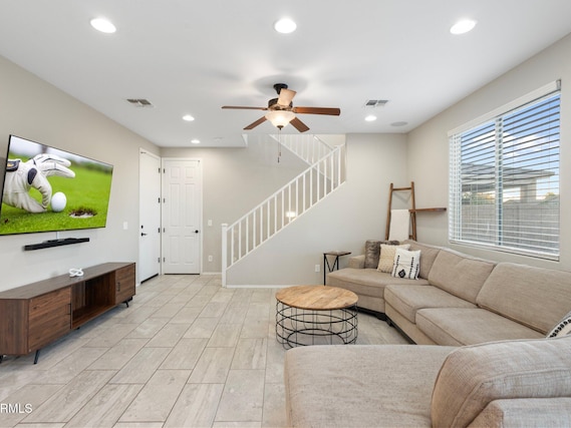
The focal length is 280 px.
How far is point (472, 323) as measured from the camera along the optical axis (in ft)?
7.14

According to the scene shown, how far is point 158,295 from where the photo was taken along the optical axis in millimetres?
4415

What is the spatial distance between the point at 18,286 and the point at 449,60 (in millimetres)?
4524

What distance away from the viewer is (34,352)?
2504 mm

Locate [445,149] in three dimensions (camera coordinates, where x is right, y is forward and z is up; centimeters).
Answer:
(219, 389, 88)

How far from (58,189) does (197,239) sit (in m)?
3.07

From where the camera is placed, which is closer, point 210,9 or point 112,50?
point 210,9

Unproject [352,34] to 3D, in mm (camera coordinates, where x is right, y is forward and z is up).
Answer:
(525, 2205, 1409)

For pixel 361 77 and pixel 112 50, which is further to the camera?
pixel 361 77

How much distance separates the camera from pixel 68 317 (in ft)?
8.88

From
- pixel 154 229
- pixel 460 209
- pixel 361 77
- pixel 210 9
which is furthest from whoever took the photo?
pixel 154 229

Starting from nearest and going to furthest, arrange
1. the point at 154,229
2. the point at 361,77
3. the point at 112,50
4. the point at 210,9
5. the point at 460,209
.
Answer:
the point at 210,9
the point at 112,50
the point at 361,77
the point at 460,209
the point at 154,229

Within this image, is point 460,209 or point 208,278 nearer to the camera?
point 460,209

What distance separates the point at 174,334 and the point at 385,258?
9.60 feet

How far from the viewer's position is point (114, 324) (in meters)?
3.28

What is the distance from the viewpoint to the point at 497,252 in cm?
298

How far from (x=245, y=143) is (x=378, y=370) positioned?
4.91 meters

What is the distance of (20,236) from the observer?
2636 mm

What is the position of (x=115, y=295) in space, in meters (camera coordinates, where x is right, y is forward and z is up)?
(-2.15, 3.50, -1.03)

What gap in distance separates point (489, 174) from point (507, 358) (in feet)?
9.63

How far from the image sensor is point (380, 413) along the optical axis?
1149 millimetres

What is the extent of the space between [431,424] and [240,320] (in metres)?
2.67

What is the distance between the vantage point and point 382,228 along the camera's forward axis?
499 centimetres
